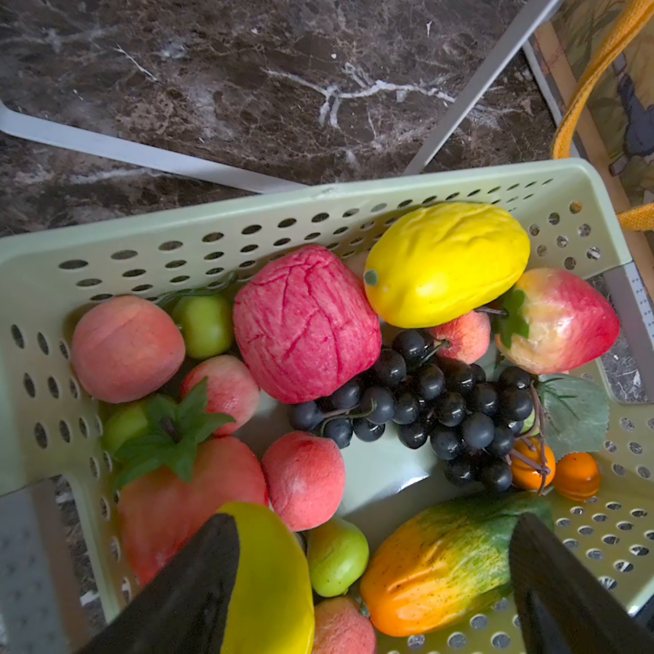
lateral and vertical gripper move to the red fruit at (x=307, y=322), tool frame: Left 2.5 centimeters and up 2.1 centimeters.
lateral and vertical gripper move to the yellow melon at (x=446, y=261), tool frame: Right 3.2 centimeters and up 4.3 centimeters.
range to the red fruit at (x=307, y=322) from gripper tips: 8.3 centimeters.
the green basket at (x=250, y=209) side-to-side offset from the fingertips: Left 4.3 centimeters.
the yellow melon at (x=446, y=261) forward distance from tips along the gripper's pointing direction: 8.3 centimeters.
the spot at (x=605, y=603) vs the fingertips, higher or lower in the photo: Lower.
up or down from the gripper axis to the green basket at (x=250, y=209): Up.
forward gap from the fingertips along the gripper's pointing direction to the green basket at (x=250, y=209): 7.6 centimeters.
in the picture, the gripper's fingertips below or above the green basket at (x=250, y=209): Below.
